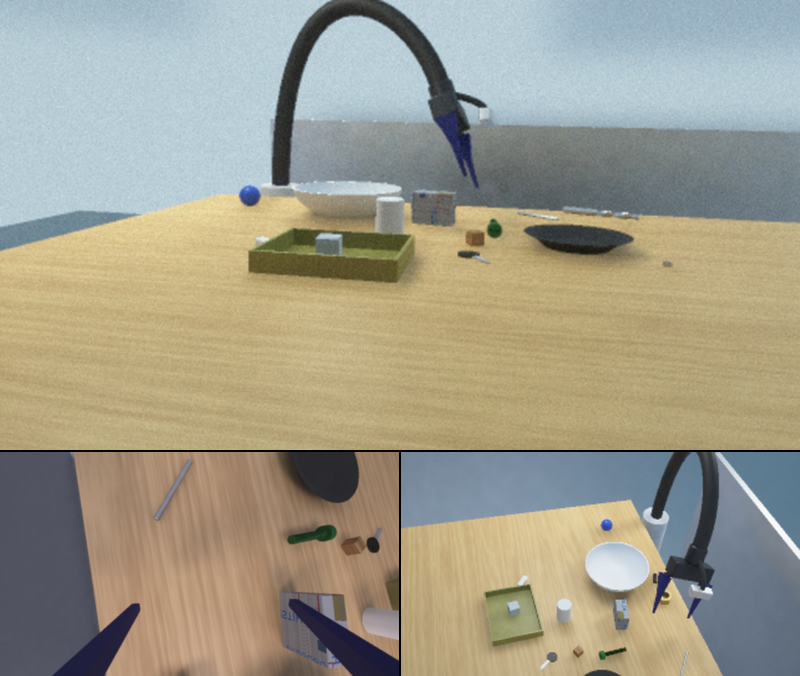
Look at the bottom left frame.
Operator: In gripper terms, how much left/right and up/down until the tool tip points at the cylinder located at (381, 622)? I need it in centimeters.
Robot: 24.6 right and 8.2 down
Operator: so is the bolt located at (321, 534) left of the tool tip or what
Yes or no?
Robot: no
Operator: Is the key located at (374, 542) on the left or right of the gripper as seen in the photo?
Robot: right
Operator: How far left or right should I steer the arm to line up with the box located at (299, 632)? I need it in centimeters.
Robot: 9.9 right
